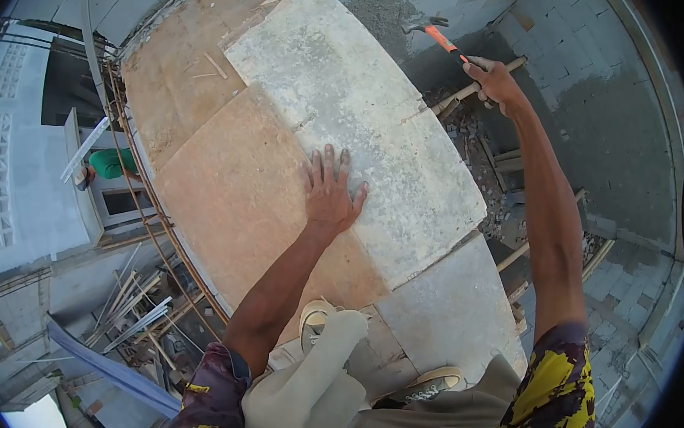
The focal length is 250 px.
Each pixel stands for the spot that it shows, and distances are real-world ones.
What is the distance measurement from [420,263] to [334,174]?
0.263 meters

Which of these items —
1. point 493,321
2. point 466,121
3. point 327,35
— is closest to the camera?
point 327,35

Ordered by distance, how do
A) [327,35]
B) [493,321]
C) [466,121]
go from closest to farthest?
[327,35] < [493,321] < [466,121]

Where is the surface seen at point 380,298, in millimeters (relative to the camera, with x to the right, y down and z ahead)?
(87, 187, 522)

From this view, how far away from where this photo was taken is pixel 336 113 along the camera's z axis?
47.6cm

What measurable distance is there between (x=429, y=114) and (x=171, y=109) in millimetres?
624

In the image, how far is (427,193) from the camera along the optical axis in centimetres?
49.2

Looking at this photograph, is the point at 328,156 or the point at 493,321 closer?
the point at 328,156

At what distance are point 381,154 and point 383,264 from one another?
22.8 centimetres

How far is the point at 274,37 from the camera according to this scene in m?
0.438

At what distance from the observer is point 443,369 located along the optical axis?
0.520 m

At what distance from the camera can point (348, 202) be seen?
46.2cm

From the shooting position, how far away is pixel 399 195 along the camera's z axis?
49.3cm

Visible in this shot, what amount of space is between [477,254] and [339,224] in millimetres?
323

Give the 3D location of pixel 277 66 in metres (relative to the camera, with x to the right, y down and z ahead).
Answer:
(-0.135, -0.319, 0.452)

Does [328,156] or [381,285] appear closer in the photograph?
[328,156]

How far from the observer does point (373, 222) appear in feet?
1.654

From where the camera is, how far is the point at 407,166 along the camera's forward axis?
1.594 feet

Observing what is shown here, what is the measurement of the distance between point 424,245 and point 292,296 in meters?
0.299

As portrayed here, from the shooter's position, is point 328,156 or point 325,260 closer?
point 328,156

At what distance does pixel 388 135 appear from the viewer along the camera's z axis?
18.80 inches

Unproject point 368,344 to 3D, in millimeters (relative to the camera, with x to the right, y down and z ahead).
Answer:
(69, 318, 542)

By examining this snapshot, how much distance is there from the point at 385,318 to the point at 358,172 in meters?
0.332
